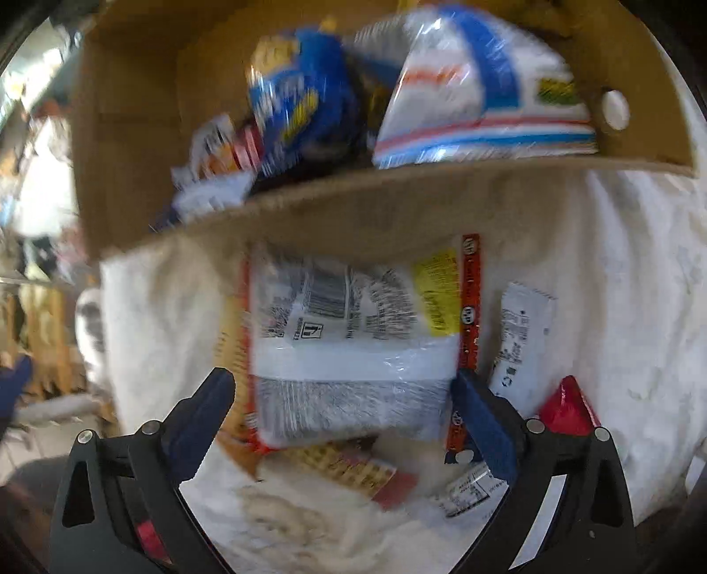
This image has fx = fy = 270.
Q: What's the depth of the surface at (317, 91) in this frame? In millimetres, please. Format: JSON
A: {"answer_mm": 76}
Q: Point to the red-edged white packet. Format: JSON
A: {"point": [354, 336]}
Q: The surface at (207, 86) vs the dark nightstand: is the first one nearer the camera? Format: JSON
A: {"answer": null}
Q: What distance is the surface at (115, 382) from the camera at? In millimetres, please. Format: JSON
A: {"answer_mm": 234}
